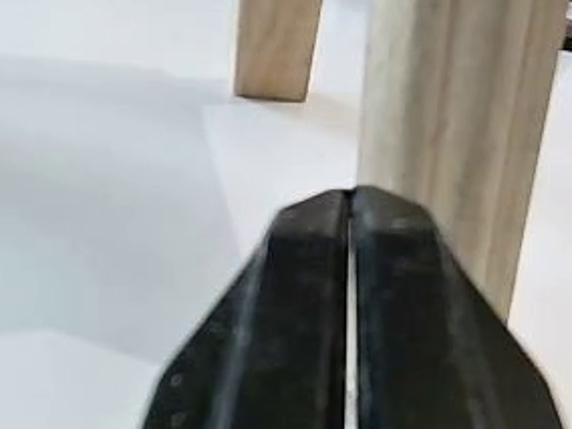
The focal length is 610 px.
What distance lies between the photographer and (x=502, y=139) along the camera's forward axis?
109 mm

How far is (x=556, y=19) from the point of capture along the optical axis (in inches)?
3.98

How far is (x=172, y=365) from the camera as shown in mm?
68

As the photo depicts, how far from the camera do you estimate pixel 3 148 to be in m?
0.20

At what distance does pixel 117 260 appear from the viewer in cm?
16.5

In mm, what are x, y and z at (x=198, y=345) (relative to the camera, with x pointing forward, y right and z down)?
(69, -9, 14)

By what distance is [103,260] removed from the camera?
0.538 feet

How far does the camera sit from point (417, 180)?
11.1 cm

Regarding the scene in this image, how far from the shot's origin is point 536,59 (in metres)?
0.10

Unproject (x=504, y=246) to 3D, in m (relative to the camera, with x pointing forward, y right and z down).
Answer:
(0.121, 0.044, 0.006)

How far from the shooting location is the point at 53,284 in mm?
153

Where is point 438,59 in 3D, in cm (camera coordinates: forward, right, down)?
(10.1, 2.6, -2.6)

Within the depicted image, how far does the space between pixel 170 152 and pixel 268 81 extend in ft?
0.23
